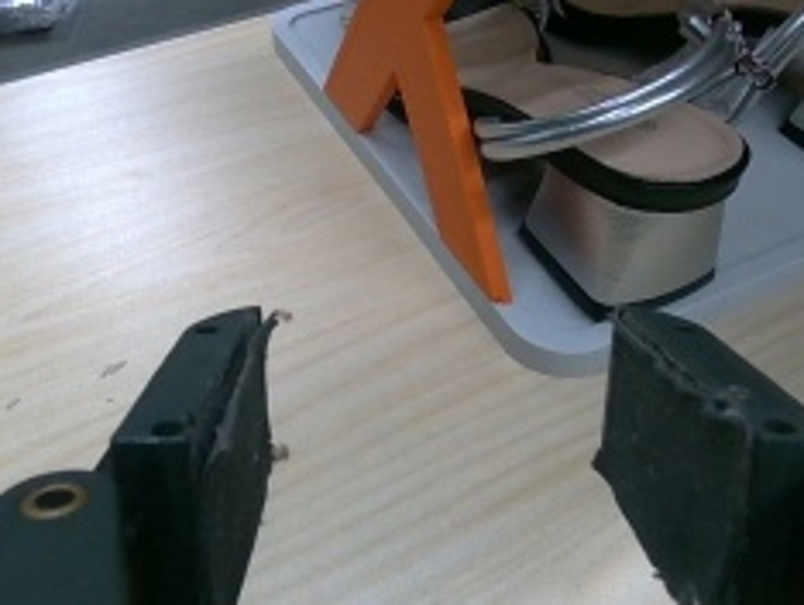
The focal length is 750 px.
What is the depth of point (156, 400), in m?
0.079
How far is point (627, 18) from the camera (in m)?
0.344
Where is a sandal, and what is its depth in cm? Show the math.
Pixel: (644, 170)
Edge pixels: (478, 127), (732, 186)
Size in the image = √((732 − 478)² + (186 − 127)²) = 261 px
Physical size ≈ 7.4 cm
Depth = focal length × physical size / size in the image = 750 × 7.4 / 261 = 21.3 cm
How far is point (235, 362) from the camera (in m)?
0.089
